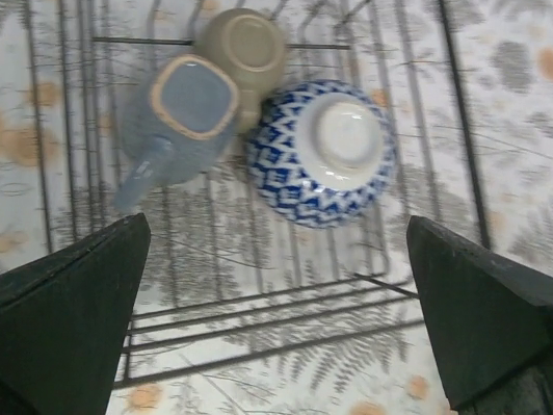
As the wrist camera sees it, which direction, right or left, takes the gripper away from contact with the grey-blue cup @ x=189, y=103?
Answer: right
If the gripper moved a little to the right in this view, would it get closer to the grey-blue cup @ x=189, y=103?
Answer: no
